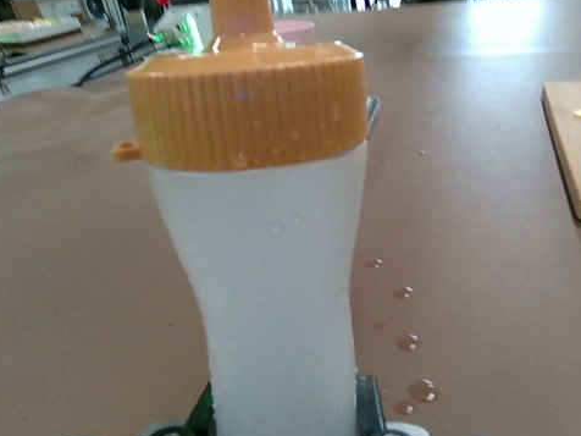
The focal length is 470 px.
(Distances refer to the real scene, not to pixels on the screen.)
distance from the point at (1,160) to the point at (200,40) is roughly 562 mm
distance from the point at (338,128) to the point at (332,259) is roughly 31 mm
distance from the point at (252,105) to the point at (369,213) is roughly 305 mm
